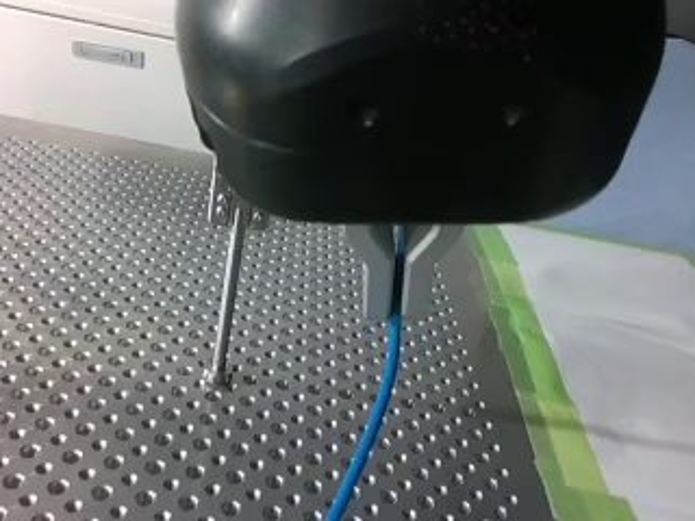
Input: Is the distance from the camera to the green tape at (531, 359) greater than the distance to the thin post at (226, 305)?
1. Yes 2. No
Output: 1.
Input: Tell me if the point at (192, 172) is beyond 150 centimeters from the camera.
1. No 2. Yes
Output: 1.
